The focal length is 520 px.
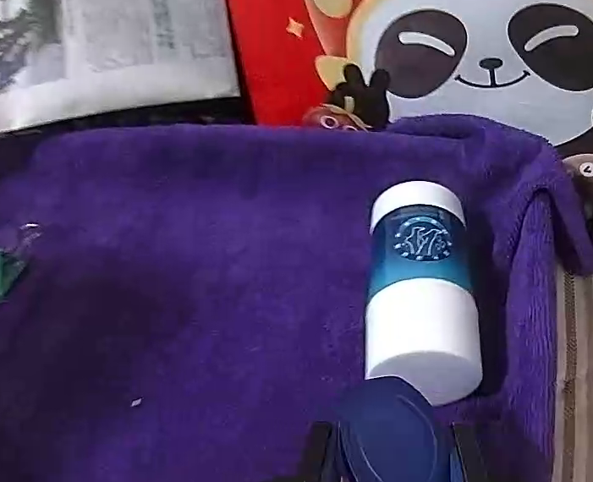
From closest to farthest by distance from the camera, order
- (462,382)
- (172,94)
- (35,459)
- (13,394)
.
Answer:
(462,382)
(35,459)
(13,394)
(172,94)

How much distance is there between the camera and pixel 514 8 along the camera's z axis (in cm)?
16.9

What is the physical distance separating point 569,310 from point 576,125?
0.079 m

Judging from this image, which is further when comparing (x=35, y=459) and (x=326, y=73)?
(x=326, y=73)

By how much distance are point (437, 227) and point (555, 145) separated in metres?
0.078

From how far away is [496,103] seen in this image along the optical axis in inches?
7.80

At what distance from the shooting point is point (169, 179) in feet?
0.833

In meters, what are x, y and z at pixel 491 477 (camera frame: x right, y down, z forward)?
(0.036, 0.045, 0.086)

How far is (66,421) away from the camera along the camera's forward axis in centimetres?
18.4

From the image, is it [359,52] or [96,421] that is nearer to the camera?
[96,421]

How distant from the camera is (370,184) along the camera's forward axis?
218 mm

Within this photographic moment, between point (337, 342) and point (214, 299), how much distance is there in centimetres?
5.6

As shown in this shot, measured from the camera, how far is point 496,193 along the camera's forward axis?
0.624 feet

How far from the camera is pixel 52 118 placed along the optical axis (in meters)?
0.260

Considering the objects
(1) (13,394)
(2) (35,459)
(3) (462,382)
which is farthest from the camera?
(1) (13,394)

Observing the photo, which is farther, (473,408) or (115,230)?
(115,230)

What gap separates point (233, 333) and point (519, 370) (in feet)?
0.353

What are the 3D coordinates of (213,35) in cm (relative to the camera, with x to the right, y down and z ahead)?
(-4.2, -9.7, 23.2)

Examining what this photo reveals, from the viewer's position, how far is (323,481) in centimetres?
9.2

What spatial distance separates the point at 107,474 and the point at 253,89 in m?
0.179

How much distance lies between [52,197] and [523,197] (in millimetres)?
245

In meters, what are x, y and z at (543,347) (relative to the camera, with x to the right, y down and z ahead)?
(0.071, 0.030, 0.137)

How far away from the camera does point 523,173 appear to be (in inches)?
7.21
